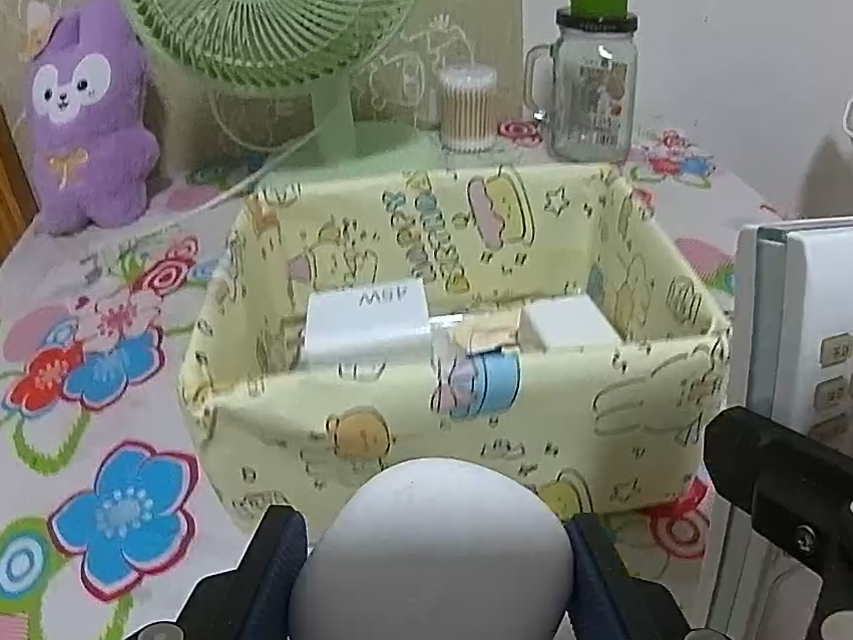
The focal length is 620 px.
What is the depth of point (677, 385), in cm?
20.6
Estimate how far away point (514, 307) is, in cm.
35.3
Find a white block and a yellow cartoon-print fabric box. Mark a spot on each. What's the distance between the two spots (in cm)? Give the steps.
White block: pixel (568, 319), depth ≈ 30.1 cm
Yellow cartoon-print fabric box: pixel (590, 428), depth ≈ 21.6 cm
Gap across the image ≈ 4.6 cm
Depth gap = 30.1 - 21.6 = 8.5 cm
Distance = sqrt(gap across the image^2 + depth gap^2) = sqrt(4.6^2 + 8.5^2) = 9.7 cm
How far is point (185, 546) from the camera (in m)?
0.265
